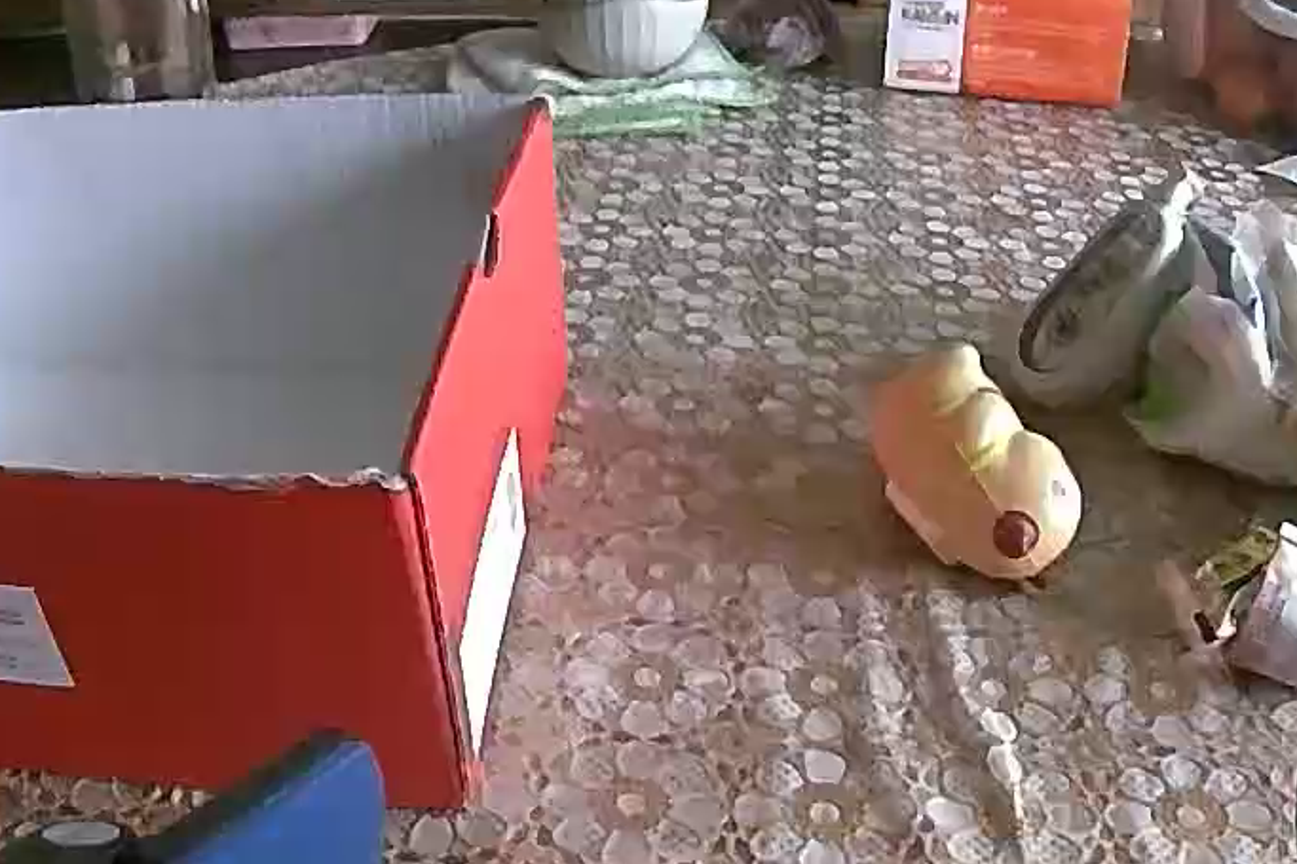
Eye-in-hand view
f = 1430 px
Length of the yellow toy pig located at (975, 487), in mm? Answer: 80 mm
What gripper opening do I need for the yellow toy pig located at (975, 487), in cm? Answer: 4.7 cm
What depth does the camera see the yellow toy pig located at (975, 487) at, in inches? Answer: 16.4 in
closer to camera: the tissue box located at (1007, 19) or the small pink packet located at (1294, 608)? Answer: the small pink packet
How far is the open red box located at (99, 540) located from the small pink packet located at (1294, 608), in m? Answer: 0.315 m
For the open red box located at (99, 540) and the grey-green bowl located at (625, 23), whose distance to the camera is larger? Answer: the grey-green bowl
